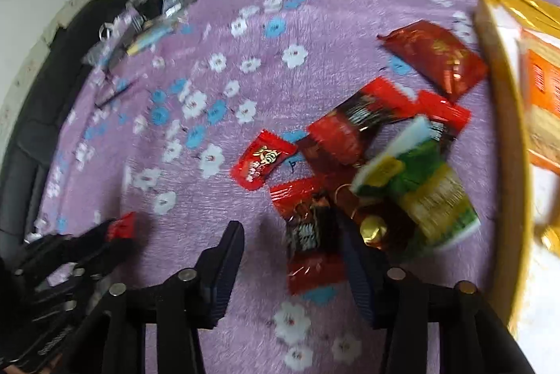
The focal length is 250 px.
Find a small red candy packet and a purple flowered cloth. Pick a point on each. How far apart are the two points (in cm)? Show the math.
Small red candy packet: pixel (267, 151), depth ≈ 15.3 cm
Purple flowered cloth: pixel (273, 48), depth ≈ 20.7 cm
Offset in the image plane ≈ 9.6 cm
Depth offset = 20.7 − 15.3 = 5.4 cm
Total distance = √(offset in the image plane² + depth offset²) = √(9.6² + 5.4²) = 11.0 cm
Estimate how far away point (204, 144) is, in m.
0.191
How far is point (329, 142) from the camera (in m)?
0.139
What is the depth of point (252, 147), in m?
0.159
